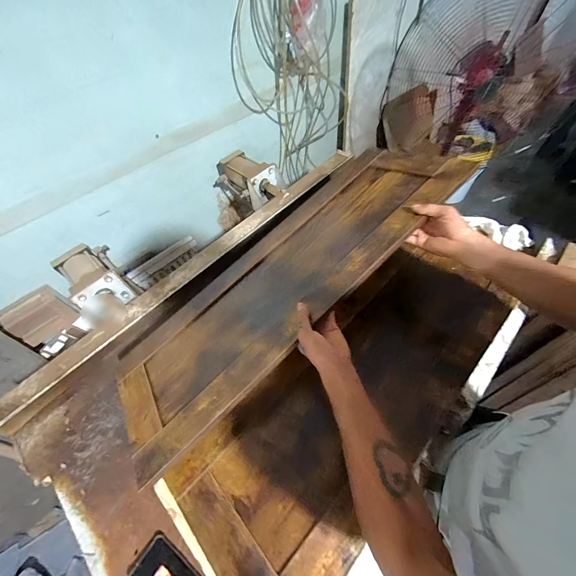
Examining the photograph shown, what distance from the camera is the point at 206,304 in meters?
0.632

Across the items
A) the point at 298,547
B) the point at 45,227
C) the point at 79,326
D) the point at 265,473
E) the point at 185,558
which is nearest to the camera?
the point at 298,547

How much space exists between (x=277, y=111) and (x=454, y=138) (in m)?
1.480

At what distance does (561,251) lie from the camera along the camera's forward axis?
800 millimetres

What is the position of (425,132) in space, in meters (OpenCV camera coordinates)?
(0.908, -1.031, 1.794)

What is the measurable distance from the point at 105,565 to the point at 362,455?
1.852 feet

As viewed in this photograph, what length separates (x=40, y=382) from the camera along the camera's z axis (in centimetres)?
69.5

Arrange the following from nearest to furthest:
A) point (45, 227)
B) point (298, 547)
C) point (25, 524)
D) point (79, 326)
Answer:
point (298, 547) < point (45, 227) < point (79, 326) < point (25, 524)

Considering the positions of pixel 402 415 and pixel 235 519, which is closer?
pixel 235 519

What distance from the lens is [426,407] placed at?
1.608 feet

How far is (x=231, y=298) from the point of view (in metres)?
0.601

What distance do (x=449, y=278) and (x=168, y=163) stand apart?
42.62 inches

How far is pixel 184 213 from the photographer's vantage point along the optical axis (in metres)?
1.267

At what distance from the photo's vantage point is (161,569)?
49.8cm

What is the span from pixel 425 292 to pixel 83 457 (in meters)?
0.879

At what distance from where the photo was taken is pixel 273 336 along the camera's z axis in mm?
493

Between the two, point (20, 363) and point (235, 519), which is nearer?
point (235, 519)

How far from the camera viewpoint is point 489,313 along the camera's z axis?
0.578 metres

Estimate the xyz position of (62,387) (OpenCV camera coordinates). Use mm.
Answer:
(-574, 254, 689)

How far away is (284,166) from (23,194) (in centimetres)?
110.3

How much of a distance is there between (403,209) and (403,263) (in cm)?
16.2

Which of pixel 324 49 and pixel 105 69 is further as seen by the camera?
pixel 324 49

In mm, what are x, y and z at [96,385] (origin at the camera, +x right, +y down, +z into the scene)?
(-514, 261, 726)
